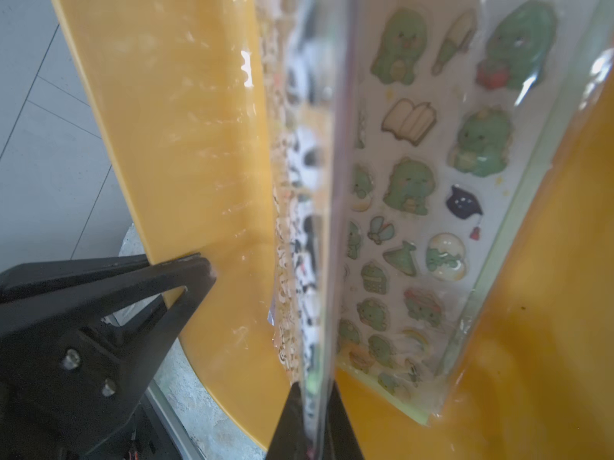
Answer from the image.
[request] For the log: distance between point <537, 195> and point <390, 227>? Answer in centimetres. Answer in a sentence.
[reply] Point <537, 195> and point <390, 227> sit about 5.3 centimetres from each other.
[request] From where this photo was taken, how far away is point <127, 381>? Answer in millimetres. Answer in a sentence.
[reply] Point <127, 381> has a depth from the camera of 125 millimetres.
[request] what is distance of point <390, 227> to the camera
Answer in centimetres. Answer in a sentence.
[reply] Point <390, 227> lies at roughly 11.7 centimetres from the camera.
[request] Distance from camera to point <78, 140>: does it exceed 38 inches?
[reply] Nope.
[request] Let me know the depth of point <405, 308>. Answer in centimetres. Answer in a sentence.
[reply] In this image, the depth of point <405, 308> is roughly 12.5 centimetres.
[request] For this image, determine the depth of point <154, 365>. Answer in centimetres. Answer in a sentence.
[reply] Relative to the camera, point <154, 365> sits at a depth of 13.5 centimetres.
